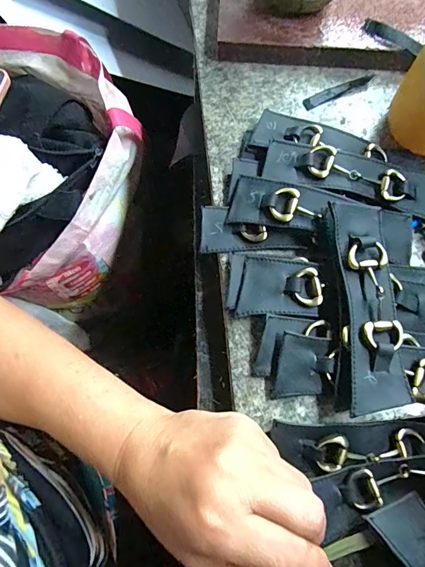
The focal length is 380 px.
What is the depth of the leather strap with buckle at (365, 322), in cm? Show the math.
Endpoints: (369, 205), (371, 414)
Real size ≈ 13.1 cm
Size in the image = √((371 − 369)² + (414 − 205)²) = 209 px
Distance from the camera = focal length × real size ÷ size in the image = 380 × 13.1 ÷ 209 = 23.8 cm
